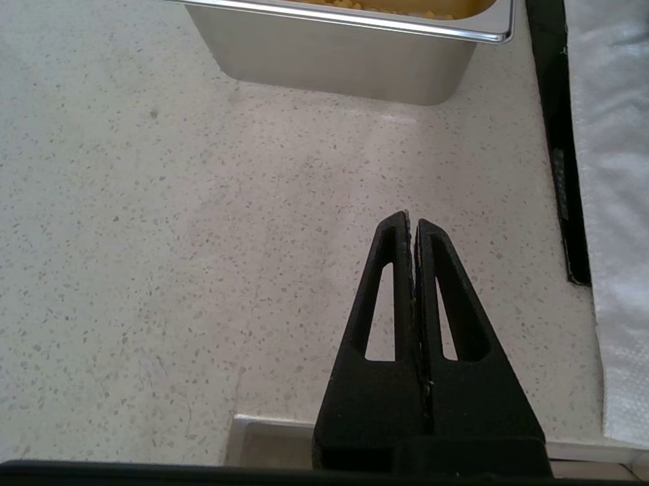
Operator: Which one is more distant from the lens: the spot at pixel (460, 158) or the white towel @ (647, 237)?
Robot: the spot at pixel (460, 158)
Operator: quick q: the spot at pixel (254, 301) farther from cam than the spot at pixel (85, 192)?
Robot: no
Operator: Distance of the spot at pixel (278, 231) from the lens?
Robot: about 33.6cm
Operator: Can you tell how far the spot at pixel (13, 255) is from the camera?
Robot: about 34.9cm
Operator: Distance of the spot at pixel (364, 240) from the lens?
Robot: about 32.5cm
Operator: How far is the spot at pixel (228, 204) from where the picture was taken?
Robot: about 35.1cm
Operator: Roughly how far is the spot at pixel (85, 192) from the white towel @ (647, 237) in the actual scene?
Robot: about 43.1cm
